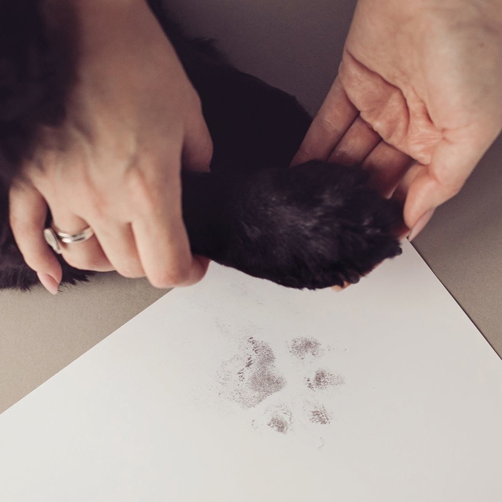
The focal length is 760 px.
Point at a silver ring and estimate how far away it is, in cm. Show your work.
Location: (65, 237)
Endpoints: (45, 239), (93, 234)
Size in the image = √((93 − 45)² + (239 − 234)²) = 48 px
Actual size ≈ 2.0 cm
Distance = focal length × actual size ÷ size in the image = 760 × 2.0 ÷ 48 = 31.7 cm
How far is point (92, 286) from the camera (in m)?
0.368
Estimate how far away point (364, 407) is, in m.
0.337
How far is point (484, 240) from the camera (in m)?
0.346
